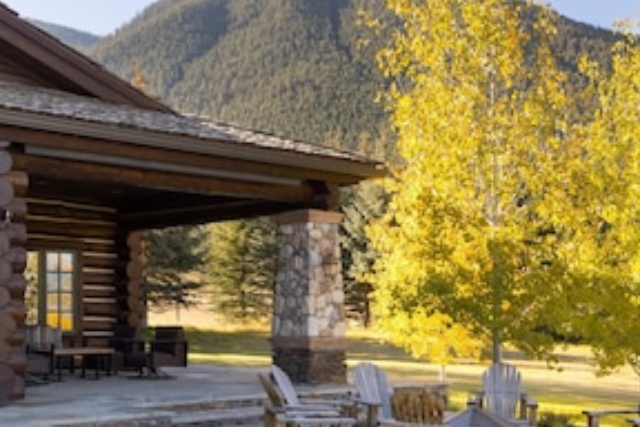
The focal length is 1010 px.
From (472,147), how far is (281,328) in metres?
4.08

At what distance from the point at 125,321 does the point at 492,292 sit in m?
7.19

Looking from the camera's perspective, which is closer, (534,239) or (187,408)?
(187,408)

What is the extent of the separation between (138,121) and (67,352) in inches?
143

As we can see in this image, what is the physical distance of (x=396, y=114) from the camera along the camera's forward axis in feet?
54.3

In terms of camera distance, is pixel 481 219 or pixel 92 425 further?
pixel 481 219

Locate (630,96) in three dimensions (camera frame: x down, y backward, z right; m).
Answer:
(-1.65, -14.75, 4.35)

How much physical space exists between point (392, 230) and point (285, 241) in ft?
8.86

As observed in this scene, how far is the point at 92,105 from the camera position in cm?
1274

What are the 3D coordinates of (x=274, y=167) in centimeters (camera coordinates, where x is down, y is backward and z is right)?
(-62, -1369, -63)

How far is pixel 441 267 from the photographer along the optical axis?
1440 centimetres

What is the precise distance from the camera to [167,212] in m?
17.1

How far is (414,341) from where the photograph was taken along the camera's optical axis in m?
16.7

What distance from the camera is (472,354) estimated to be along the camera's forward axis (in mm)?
17223

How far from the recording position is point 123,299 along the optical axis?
1790 cm

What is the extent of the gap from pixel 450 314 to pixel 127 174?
4797 mm

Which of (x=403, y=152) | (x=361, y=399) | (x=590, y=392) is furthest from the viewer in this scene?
(x=590, y=392)

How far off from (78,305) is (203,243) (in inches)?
1358

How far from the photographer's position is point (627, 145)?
1439 centimetres

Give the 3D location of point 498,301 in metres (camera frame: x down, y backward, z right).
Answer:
(1.16, -13.56, 2.33)

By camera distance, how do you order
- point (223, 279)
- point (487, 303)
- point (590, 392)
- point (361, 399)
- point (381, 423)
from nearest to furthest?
point (381, 423) → point (361, 399) → point (487, 303) → point (590, 392) → point (223, 279)

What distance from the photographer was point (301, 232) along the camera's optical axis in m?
14.3

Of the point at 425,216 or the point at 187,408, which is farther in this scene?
the point at 425,216
